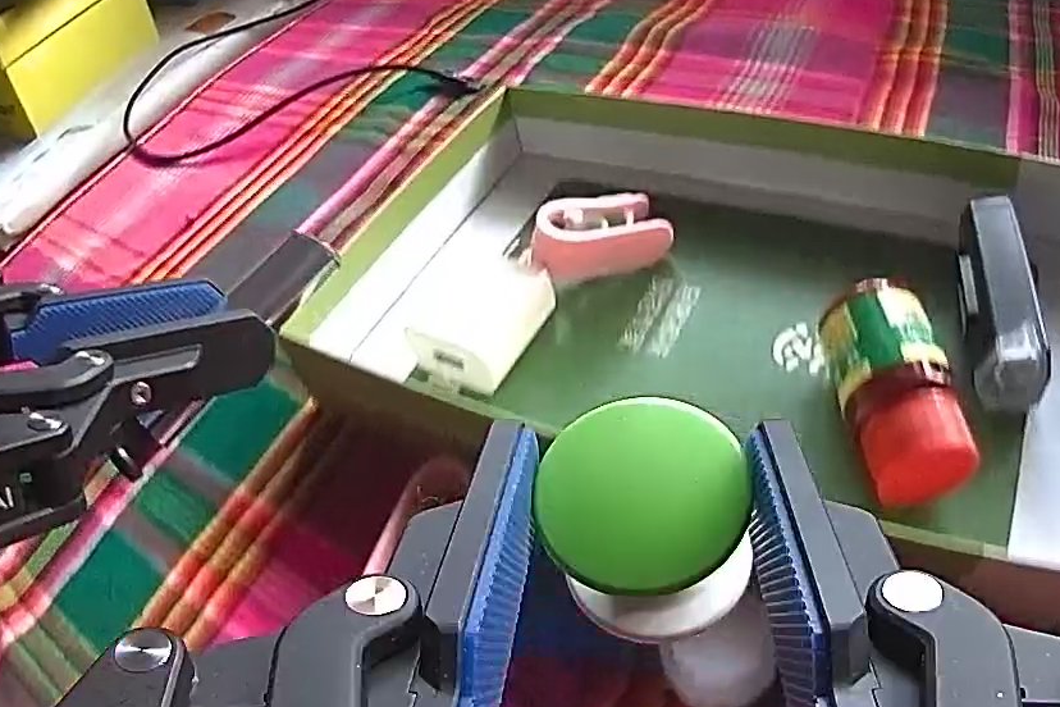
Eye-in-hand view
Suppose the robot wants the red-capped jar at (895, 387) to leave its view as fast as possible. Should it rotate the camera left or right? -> left
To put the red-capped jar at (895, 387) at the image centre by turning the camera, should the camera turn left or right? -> right
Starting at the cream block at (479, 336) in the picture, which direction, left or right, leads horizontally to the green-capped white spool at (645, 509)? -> right
